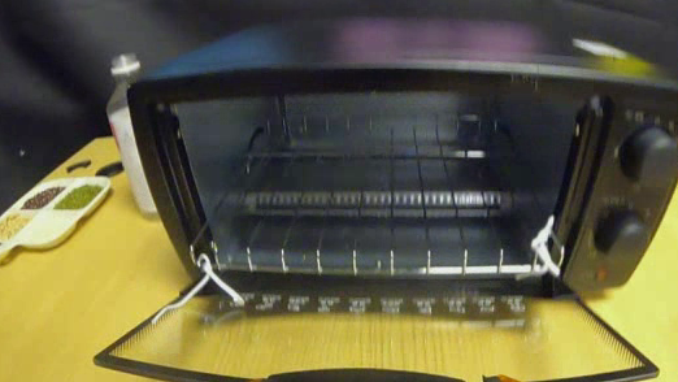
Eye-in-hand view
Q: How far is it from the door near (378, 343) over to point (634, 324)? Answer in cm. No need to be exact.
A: 19 cm
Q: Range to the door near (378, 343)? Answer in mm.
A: 259 mm
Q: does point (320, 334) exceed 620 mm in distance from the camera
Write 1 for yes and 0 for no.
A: 0
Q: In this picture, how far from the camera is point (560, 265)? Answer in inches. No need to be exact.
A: 10 in
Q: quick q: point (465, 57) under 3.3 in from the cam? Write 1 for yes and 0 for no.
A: 0
